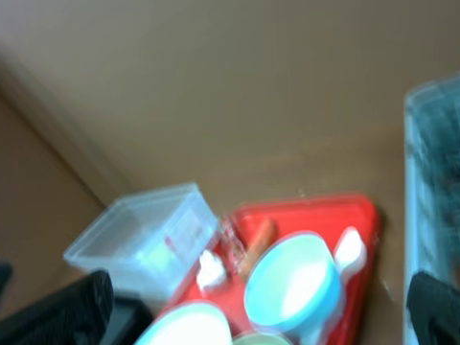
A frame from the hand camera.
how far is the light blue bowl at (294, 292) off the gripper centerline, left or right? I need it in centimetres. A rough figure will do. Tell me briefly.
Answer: Estimate: 4cm to the right.
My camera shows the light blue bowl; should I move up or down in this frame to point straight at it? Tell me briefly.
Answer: Down, as the camera sees it.
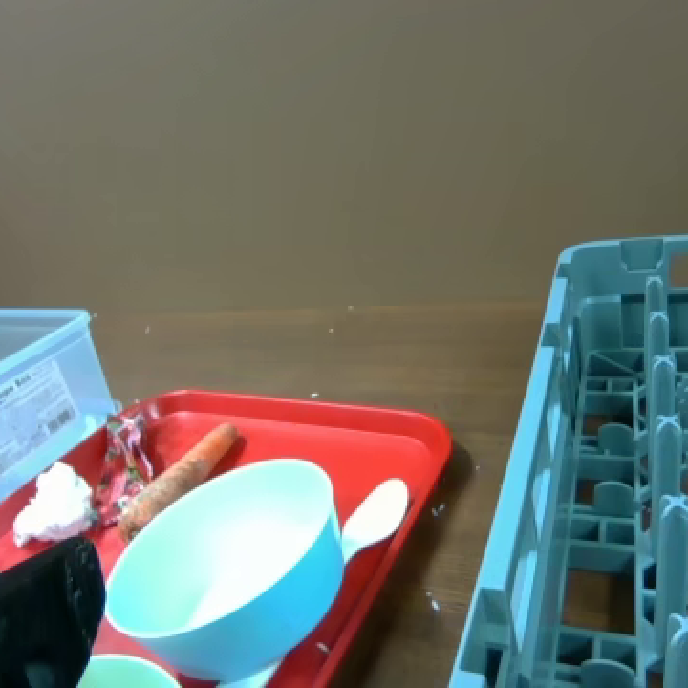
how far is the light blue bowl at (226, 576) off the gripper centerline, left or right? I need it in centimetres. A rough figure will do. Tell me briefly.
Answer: Estimate: 10cm to the left.
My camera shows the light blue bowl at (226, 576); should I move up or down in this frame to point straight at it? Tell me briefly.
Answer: Down, as the camera sees it.
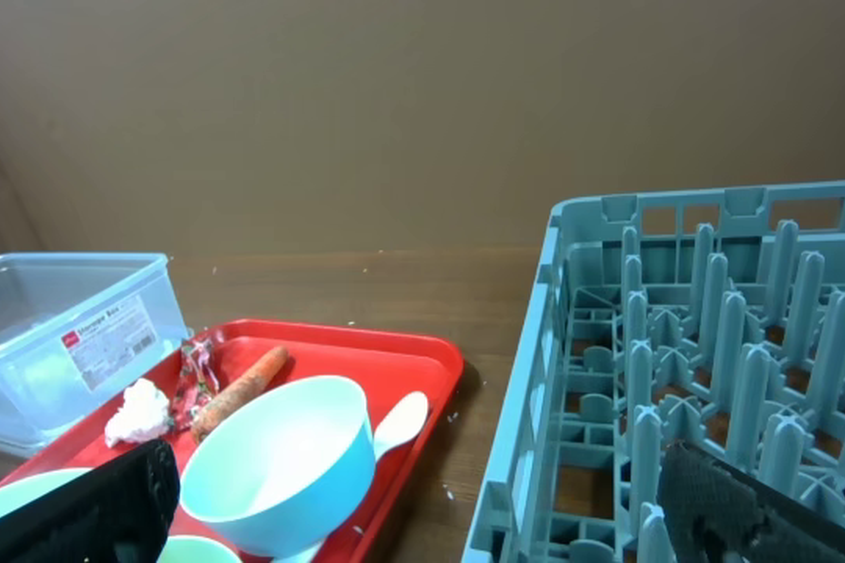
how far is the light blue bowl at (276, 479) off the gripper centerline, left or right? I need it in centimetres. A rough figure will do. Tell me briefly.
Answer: Estimate: 10cm to the left.
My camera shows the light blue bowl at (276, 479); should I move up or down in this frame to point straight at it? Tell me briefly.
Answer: Down, as the camera sees it.
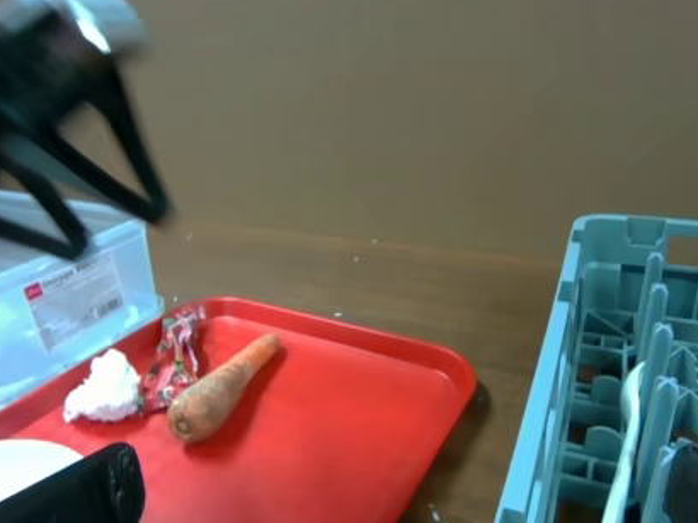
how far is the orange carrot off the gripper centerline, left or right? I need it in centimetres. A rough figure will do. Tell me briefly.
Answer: Estimate: 14cm to the left.
